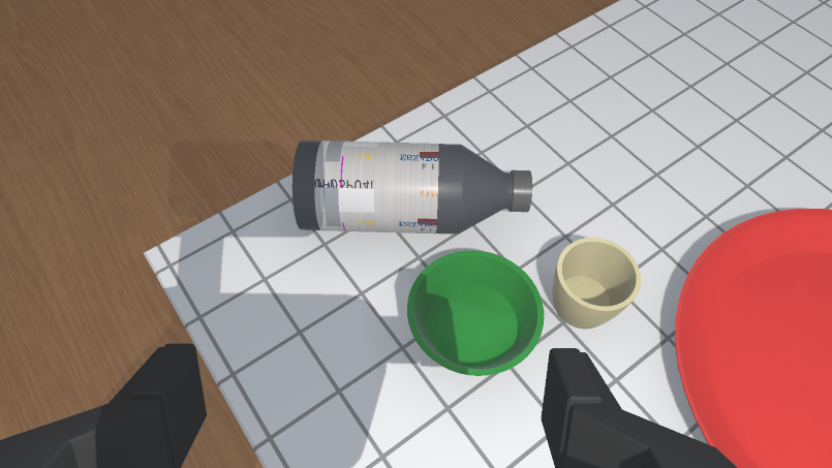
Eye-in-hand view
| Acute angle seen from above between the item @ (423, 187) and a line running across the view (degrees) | 2° |
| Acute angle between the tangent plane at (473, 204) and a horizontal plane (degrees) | 63° |
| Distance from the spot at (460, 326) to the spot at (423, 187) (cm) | 10 cm |
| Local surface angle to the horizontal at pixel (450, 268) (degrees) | 69° |
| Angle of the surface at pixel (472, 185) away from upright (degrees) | 48° |
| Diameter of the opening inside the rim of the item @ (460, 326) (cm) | 8 cm |
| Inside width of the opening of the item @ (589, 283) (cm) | 5 cm |
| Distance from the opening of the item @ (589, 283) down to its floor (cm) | 4 cm |
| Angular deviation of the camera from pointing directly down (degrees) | 32° |
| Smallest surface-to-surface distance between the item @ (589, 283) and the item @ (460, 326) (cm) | 1 cm |
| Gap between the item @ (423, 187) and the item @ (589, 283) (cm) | 4 cm |
